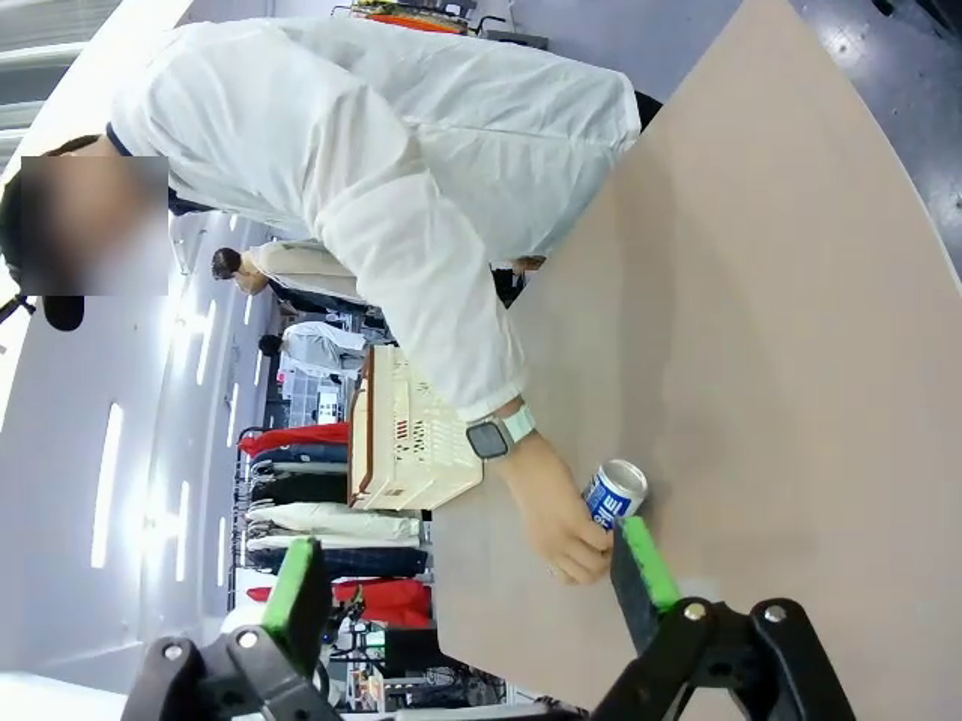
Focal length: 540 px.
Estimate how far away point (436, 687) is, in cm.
352.8
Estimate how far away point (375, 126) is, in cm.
44.7
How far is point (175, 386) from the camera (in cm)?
469.0
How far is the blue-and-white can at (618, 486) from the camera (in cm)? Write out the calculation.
Actual size ≈ 6.7 cm
Edges: (595, 522), (634, 464)
Apparent size = √((634 - 595)² + (522 - 464)²) = 70 px
Depth = focal length · actual size / apparent size = 540 · 6.7 / 70 = 51.7 cm
